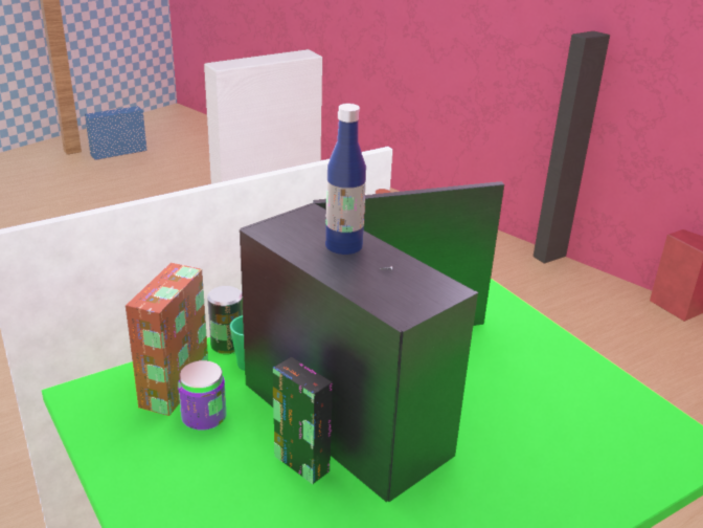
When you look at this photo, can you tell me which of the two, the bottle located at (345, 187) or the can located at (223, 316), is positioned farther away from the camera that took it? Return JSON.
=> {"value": "can"}
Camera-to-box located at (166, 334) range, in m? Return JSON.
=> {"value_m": 1.33}
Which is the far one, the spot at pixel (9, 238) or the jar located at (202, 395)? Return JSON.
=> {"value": "spot at pixel (9, 238)"}
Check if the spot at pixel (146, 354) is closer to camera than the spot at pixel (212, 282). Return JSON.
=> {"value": true}
